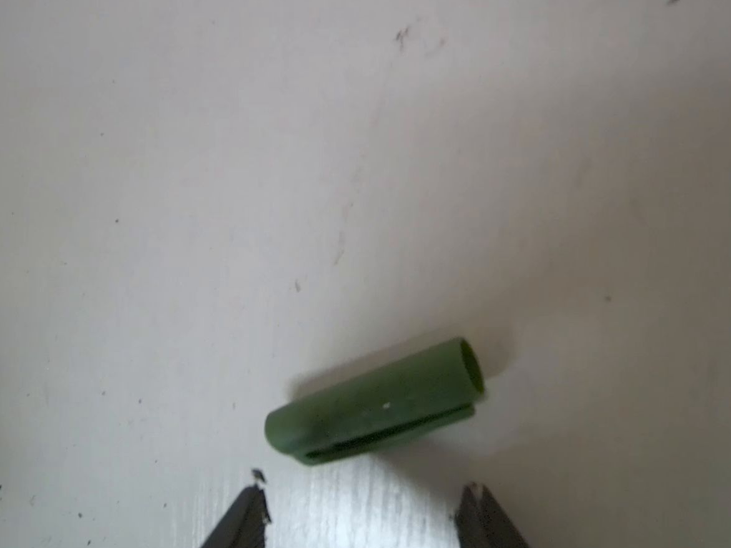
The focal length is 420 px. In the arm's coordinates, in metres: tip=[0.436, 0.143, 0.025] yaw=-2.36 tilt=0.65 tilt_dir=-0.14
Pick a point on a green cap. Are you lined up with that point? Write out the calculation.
Green cap: pixel (375, 405)
Where the gripper would land if it went straight down: (385, 480)
Error right in the image ≈ 0.001 m
Error up in the image ≈ 0.020 m
Image right, in the arm's axes = (cos(yaw), sin(yaw)) = (cos(-2.36), sin(-2.36)) = (-0.710, -0.704)
Image up, in the arm's axes = (-sin(yaw), cos(yaw)) = (0.704, -0.710)
Move = error right × image right + error up × image up = 0.001 × (-0.710, -0.704) + 0.020 × (0.704, -0.710) = (0.013, -0.015) m
Target = tip + move = (0.436, 0.143) + (0.013, -0.015) = (0.449, 0.128) m
Length of the move = √(0.013² + (-0.015)²) = 0.01985 m
Lined up (within 0.02 m)? 0.01985 < 0.02, so yes
